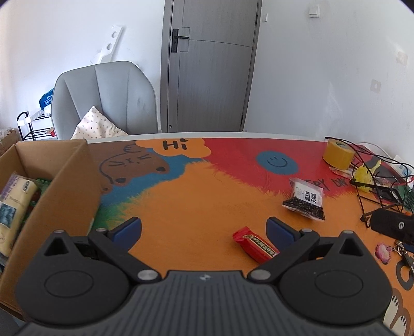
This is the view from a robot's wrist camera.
Which lies at a shorter distance from the camera: the cardboard box at column 66, row 181 or the grey chair at column 103, row 100?
the cardboard box

Report the depth value at the red snack bar at column 255, row 244.
about 20.1 centimeters

Please report the distance between the lens and the spot at column 138, row 141.
about 41.2 centimeters

Which of the spot at column 247, row 231 and the spot at column 246, row 147 is the camera farther from?
the spot at column 246, row 147

Give me the range from the camera to the spot at column 102, row 80.
about 68.8 centimeters

closer to camera: the spot at column 174, row 235 or the spot at column 187, row 144?
the spot at column 174, row 235

The spot at column 38, row 159 is how far from the camera?
about 20.1 centimeters

